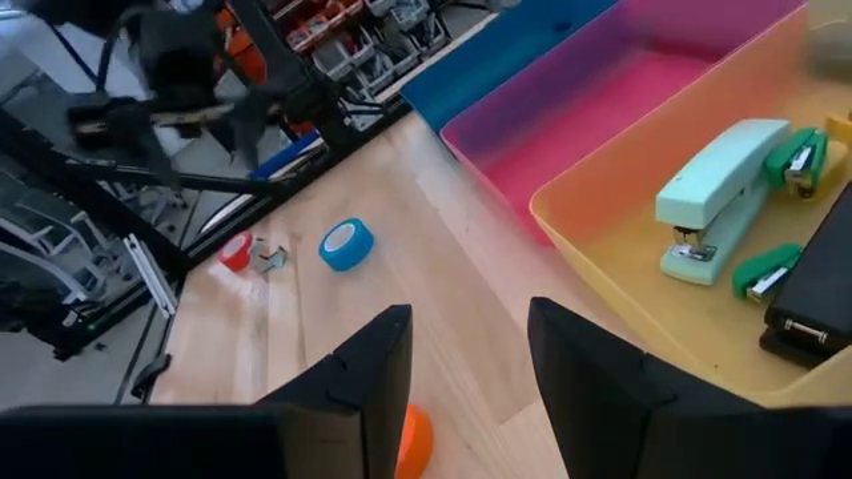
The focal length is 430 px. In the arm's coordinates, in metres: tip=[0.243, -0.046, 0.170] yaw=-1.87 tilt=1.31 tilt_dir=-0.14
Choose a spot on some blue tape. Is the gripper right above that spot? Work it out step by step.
Blue tape: pixel (345, 245)
Going straight down, the gripper lands: below the picture
Error right in the picture ≈ -0.200 m
Error up in the picture ≈ 0.303 m
Picture right, in the arm's axes = (cos(yaw), sin(yaw)) = (cos(-1.87), sin(-1.87)) = (-0.295, -0.956)
Picture up, in the arm's axes = (-sin(yaw), cos(yaw)) = (0.956, -0.295)
Move = error right × picture right + error up × picture up = -0.200 × (-0.295, -0.956) + 0.303 × (0.956, -0.295) = (0.349, 0.102) m
Target = tip + move = (0.243, -0.046) + (0.349, 0.102) = (0.592, 0.056) m
Length of the move = √(0.349² + 0.102²) = 0.364 m
Lined up (within 0.02 m)? 0.364 ≥ 0.02, so no
